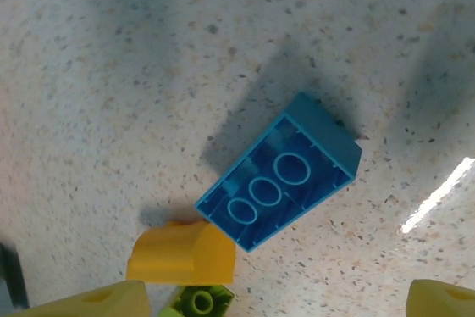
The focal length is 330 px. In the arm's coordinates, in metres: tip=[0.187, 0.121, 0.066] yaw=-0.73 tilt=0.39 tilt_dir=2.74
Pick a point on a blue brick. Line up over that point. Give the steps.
Blue brick: pixel (279, 174)
Where the gripper would land: (311, 219)
Gap right in the picture: about -0.012 m
Gap up in the picture: about 0.016 m
Picture right, in the arm's axes = (cos(yaw), sin(yaw)) = (cos(-0.73), sin(-0.73)) = (0.745, -0.667)
Picture up, in the arm's axes = (-sin(yaw), cos(yaw)) = (0.667, 0.745)
Move = gap right * picture right + gap up * picture up = -0.012 * (0.745, -0.667) + 0.016 * (0.667, 0.745) = (0.002, 0.020) m
Target = tip + move = (0.187, 0.121) + (0.002, 0.020) = (0.189, 0.141) m
Distance to move = sqrt(0.002^2 + 0.020^2) = 0.02010 m
Lined up before moving (within 0.02 m)? 0.02010 >= 0.02, so no
